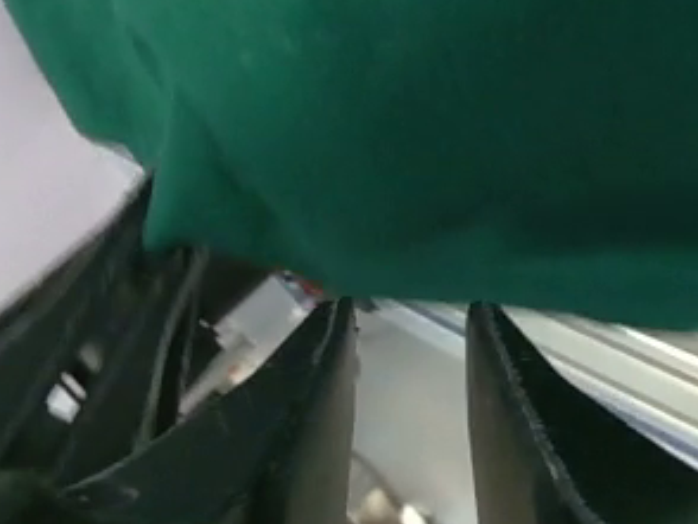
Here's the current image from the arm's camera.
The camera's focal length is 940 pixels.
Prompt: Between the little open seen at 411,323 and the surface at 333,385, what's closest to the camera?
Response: surface at 333,385

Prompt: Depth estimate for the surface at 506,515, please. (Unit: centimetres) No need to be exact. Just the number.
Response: 9

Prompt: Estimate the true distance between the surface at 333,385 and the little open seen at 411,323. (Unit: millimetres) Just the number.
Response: 390

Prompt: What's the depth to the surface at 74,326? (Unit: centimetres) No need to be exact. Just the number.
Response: 20

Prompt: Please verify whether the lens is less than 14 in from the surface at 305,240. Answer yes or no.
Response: yes

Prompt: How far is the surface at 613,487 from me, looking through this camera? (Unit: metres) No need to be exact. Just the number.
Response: 0.08

